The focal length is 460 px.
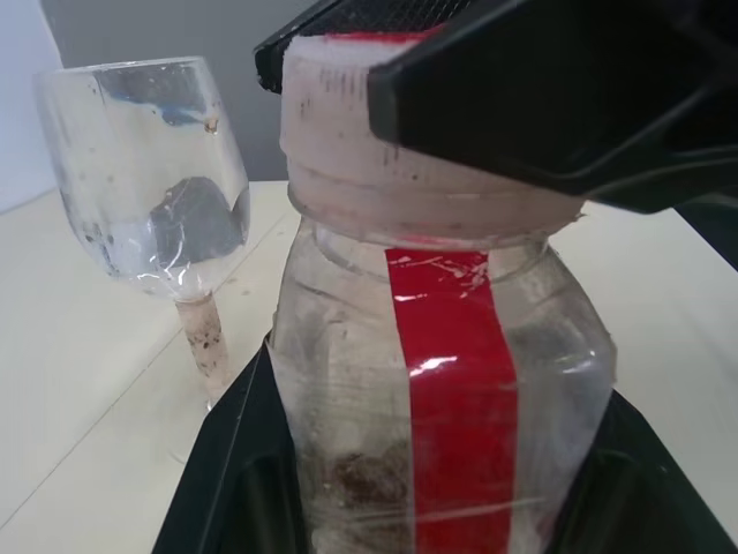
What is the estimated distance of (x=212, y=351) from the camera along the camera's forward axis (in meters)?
0.232

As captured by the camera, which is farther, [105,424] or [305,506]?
[105,424]

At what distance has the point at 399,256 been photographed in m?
0.059

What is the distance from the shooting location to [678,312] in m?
0.341

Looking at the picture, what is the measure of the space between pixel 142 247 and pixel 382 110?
153 millimetres

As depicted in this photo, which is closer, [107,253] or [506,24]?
[506,24]

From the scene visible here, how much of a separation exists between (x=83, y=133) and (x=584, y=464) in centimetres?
17.2

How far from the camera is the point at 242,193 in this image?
7.86 inches

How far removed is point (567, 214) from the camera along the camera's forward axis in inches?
2.36

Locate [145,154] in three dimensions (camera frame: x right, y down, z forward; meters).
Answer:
(-0.081, -0.045, 0.163)

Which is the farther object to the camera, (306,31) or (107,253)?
(107,253)

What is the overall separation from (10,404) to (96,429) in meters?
0.074

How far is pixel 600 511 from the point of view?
0.200 ft

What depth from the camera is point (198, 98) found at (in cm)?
16.6

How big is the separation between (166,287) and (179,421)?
0.117 metres

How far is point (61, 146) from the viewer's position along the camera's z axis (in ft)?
0.505

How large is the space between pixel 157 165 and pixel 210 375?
0.119 m

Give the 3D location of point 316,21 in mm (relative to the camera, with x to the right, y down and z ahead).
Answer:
(-9, -42, 74)

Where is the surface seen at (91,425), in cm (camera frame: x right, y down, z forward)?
(-17.1, 9.0, 27.5)

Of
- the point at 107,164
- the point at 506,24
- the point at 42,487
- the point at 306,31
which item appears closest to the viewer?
the point at 506,24

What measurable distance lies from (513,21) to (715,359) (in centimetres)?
33.0

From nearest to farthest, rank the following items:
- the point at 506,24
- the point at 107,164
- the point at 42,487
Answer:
the point at 506,24 → the point at 107,164 → the point at 42,487

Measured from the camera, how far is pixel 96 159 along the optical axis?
0.156 metres
